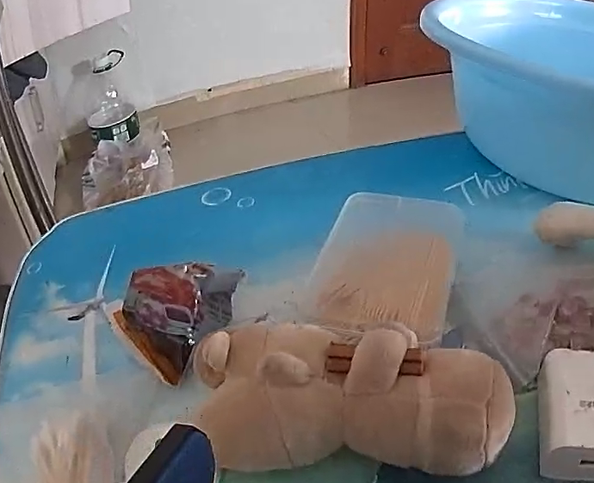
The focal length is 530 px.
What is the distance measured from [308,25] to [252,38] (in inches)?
7.28

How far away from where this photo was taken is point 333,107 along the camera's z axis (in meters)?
1.668

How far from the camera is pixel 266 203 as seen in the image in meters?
0.322

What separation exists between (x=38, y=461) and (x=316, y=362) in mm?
135

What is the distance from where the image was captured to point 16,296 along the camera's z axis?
11.07 inches

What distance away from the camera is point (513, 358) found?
0.196m

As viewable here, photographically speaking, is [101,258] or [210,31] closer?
[101,258]

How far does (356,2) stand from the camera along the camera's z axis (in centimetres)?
159.9

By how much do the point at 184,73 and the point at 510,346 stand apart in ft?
5.079

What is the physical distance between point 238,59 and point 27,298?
57.24 inches

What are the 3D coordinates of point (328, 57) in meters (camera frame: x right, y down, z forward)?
(0.082, -0.610, 1.689)

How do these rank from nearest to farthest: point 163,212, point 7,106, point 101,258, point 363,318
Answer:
point 363,318 → point 101,258 → point 163,212 → point 7,106

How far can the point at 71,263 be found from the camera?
0.983 ft

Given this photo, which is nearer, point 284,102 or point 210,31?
point 210,31

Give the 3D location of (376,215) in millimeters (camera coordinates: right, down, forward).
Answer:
(38, -12, 249)

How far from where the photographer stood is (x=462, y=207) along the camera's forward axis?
29.8cm

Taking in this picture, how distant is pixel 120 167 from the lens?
52.85 inches

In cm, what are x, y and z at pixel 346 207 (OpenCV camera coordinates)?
(2.4, -1.7, 25.5)

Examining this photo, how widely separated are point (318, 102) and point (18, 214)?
1.077m

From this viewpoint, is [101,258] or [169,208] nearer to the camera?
[101,258]

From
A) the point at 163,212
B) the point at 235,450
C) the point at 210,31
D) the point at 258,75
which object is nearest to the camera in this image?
the point at 235,450

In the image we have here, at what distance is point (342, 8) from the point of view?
5.249 feet

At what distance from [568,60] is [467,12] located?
106 mm
